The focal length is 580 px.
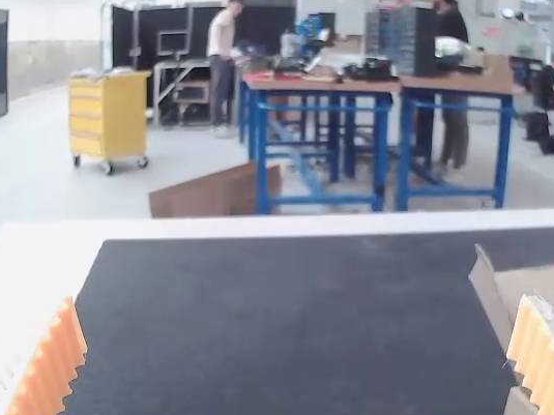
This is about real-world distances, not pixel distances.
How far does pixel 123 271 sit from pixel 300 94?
2.42 meters

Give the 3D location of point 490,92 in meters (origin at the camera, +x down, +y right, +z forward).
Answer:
(-0.674, 1.234, 3.075)

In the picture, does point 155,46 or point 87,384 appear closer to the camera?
point 87,384

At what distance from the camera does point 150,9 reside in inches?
284.89

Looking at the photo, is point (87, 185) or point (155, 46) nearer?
point (87, 185)

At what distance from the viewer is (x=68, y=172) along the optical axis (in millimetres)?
4649

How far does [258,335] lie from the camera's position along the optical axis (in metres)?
0.66

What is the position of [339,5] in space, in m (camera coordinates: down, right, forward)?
(-2.419, 0.724, 6.441)

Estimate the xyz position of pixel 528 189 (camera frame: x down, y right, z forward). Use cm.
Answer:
(-15.9, 216.9, 454.1)

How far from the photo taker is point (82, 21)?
8393 mm

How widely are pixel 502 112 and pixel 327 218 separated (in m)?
2.52

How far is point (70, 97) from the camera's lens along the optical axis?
483.3 cm

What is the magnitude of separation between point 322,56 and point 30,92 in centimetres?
599.9

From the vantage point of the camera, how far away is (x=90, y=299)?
73.7 centimetres

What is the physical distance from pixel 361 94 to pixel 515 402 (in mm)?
2862

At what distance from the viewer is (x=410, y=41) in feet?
9.94

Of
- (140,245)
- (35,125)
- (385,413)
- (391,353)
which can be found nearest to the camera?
(385,413)

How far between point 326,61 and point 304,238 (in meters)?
2.49

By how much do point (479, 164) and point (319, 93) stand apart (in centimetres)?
258.9

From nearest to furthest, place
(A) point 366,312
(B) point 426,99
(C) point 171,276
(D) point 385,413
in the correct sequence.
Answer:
(D) point 385,413, (A) point 366,312, (C) point 171,276, (B) point 426,99

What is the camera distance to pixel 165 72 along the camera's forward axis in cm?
727.3

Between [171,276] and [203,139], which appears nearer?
[171,276]

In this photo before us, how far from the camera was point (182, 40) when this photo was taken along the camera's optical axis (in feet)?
23.99
